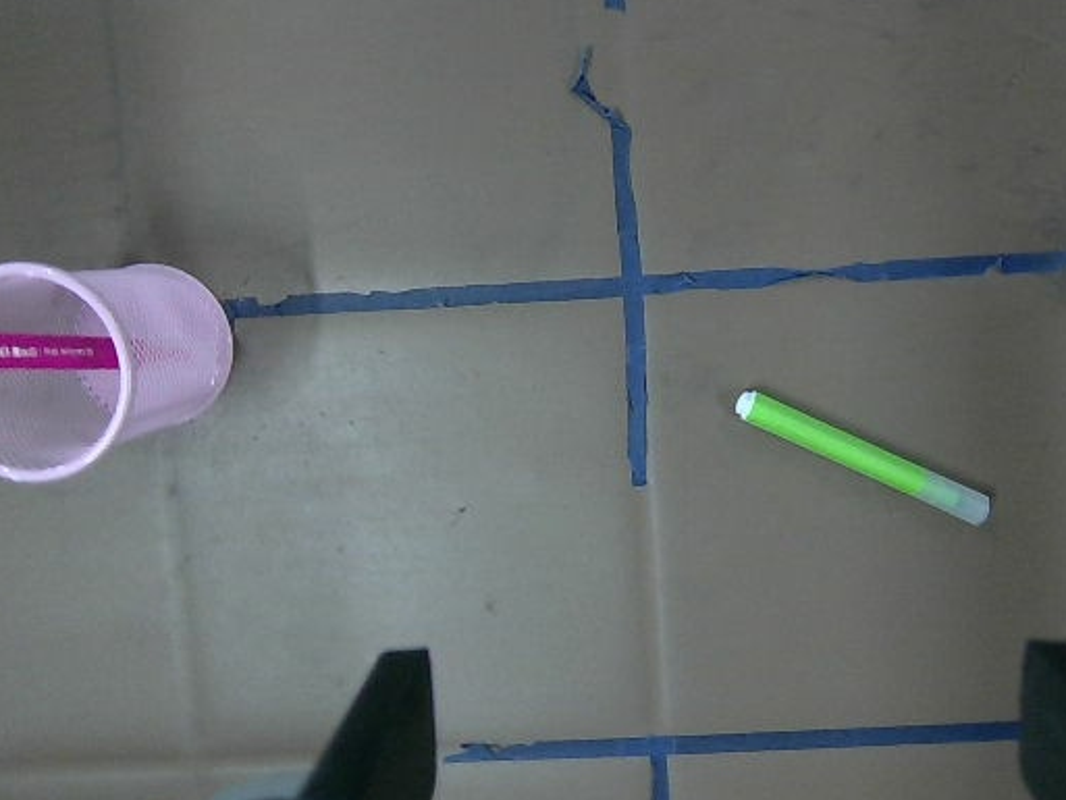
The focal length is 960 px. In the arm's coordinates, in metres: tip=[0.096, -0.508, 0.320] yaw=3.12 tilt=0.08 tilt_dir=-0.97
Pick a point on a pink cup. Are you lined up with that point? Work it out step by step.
Pink cup: pixel (57, 410)
Where the gripper would land: (707, 415)
Offset right in the picture ≈ -0.308 m
Offset up in the picture ≈ 0.011 m
Picture right, in the arm's axes = (cos(yaw), sin(yaw)) = (cos(3.12), sin(3.12)) = (-1.000, 0.022)
Picture up, in the arm's axes = (-sin(yaw), cos(yaw)) = (-0.022, -1.000)
Move = offset right × picture right + offset up × picture up = -0.308 × (-1.000, 0.022) + 0.011 × (-0.022, -1.000) = (0.308, -0.018) m
New position = tip + move = (0.096, -0.508) + (0.308, -0.018) = (0.404, -0.526) m
Length of the move = √(0.308² + (-0.018)²) = 0.309 m
Lined up (within 0.02 m)? 0.309 ≥ 0.02, so no
